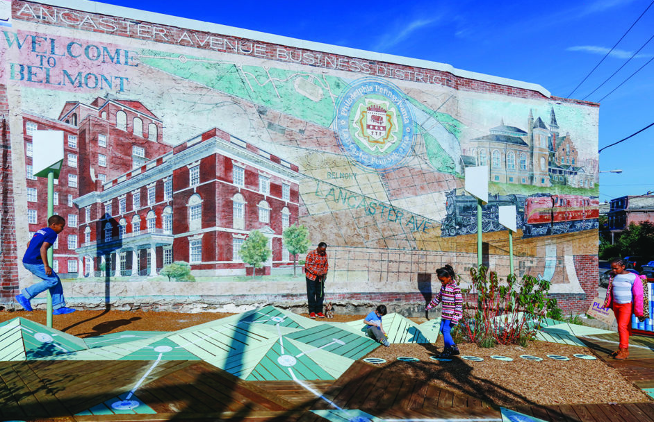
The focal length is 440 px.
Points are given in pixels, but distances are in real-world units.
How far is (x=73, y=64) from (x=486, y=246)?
41.0 feet

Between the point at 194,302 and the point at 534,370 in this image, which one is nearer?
the point at 534,370

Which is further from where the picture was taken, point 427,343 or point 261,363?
point 427,343

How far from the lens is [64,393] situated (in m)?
4.04

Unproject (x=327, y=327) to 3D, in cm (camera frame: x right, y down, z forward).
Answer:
(1, 198, 740)

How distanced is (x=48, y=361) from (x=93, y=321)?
4.05 metres

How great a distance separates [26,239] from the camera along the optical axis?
916cm

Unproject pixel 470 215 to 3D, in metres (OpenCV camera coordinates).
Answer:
(4.58, 0.15, 13.94)

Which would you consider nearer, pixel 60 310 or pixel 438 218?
pixel 60 310

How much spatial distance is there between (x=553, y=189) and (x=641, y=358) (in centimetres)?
1036

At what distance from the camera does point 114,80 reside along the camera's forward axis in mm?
9936

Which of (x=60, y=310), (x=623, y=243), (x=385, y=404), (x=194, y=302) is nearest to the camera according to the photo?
(x=385, y=404)

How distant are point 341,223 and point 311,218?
36.0 inches

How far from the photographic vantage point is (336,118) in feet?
40.1

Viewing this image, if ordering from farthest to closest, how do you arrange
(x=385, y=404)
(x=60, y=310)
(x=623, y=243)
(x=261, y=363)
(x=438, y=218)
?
1. (x=623, y=243)
2. (x=438, y=218)
3. (x=60, y=310)
4. (x=261, y=363)
5. (x=385, y=404)

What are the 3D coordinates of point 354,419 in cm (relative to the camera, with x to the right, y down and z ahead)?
(25, 188, 390)

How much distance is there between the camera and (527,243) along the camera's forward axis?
15093 millimetres

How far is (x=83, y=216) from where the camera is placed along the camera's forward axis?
982cm

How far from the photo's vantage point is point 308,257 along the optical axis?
403 inches

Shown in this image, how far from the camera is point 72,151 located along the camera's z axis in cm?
979

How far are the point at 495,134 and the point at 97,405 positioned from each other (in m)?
14.1

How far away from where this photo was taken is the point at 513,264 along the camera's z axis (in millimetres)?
14675

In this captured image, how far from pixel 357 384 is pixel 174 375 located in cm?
201
